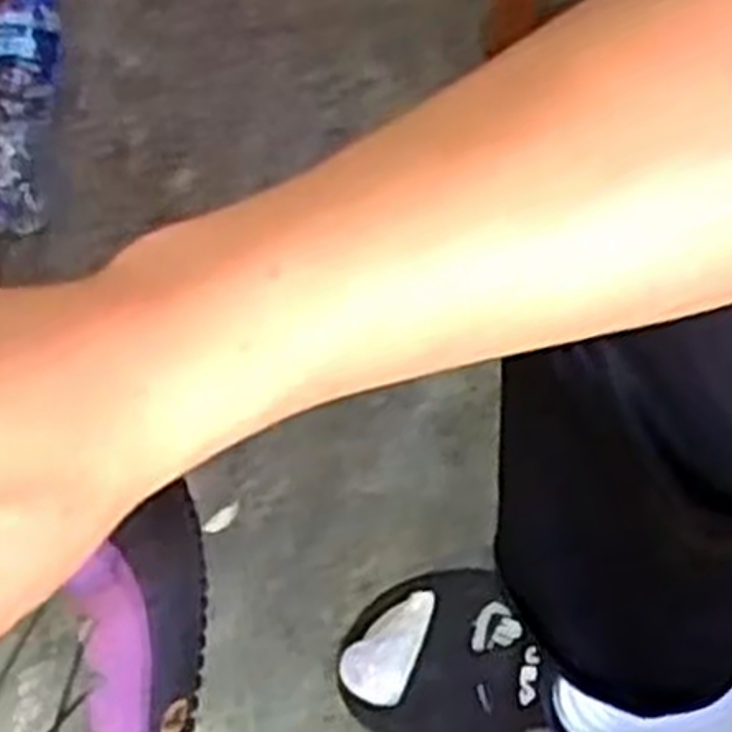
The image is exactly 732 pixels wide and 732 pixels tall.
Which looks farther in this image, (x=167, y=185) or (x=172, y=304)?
(x=167, y=185)

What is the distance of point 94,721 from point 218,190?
0.59m

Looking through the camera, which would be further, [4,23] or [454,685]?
[4,23]

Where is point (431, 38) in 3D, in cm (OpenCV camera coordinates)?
(5.6, -27.7, 104.5)

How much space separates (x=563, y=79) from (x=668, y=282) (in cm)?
5.5

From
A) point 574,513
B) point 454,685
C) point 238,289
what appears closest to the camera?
point 238,289

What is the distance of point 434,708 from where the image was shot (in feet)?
2.52

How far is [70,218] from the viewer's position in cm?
99.6

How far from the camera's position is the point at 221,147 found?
3.392 ft

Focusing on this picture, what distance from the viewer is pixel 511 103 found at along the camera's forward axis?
11.46 inches

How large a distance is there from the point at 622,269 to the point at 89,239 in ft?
2.55

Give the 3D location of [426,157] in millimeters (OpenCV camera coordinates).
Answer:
(14, -48, 286)

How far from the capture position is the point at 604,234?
0.28 meters

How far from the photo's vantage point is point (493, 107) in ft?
0.95

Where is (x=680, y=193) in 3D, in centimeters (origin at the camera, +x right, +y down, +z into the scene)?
(7.4, -4.1, 28.3)

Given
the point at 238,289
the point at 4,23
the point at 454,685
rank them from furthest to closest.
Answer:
the point at 4,23
the point at 454,685
the point at 238,289

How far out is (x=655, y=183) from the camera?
11.09 inches

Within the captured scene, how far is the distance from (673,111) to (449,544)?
59.8cm

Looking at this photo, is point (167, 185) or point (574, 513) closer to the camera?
point (574, 513)

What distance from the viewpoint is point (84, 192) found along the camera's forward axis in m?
1.00

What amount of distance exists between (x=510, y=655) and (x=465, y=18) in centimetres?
57.5

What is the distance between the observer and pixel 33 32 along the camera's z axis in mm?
1010
